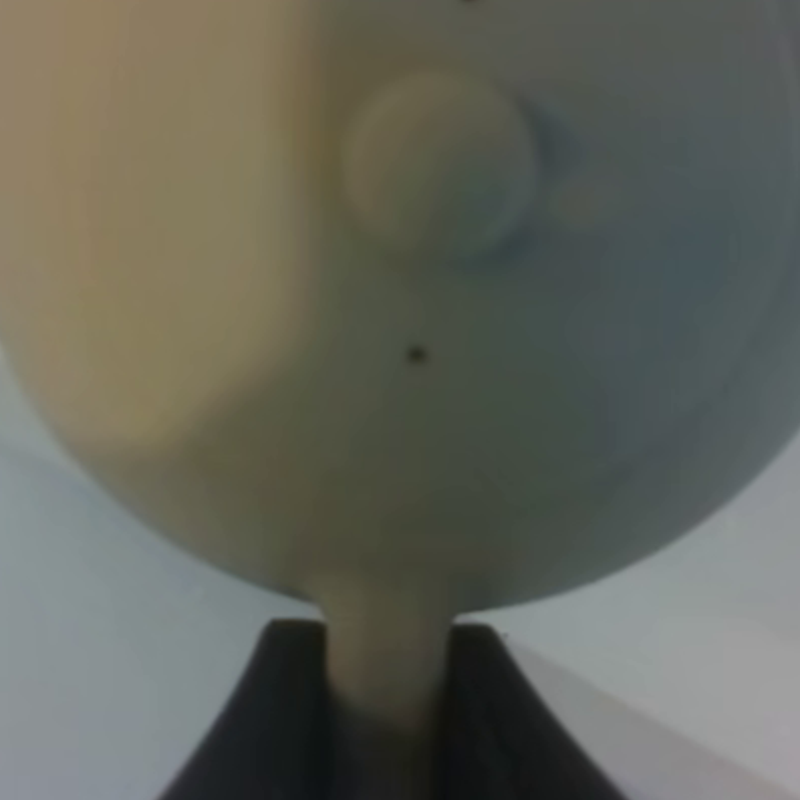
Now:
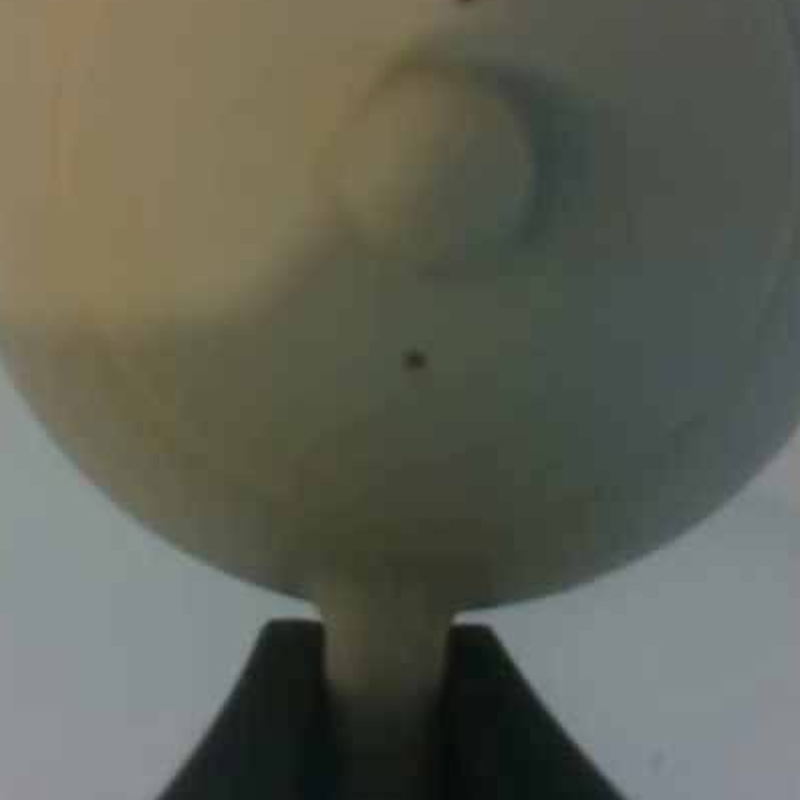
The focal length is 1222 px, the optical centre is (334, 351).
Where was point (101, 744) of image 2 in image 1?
out of view
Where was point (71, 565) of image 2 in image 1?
out of view
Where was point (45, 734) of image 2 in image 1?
out of view
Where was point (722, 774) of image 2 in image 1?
out of view
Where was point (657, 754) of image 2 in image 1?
out of view
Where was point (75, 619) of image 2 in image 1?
out of view
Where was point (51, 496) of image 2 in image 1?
out of view
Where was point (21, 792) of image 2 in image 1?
out of view
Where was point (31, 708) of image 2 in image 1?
out of view
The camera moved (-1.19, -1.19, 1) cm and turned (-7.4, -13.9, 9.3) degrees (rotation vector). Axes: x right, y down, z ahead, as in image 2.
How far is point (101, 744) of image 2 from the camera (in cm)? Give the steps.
Same point in image 1: out of view, so can't triangulate
Estimated depth ~ 40.8 cm
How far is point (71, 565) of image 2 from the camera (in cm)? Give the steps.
Same point in image 1: out of view, so can't triangulate
Estimated depth ~ 42.3 cm
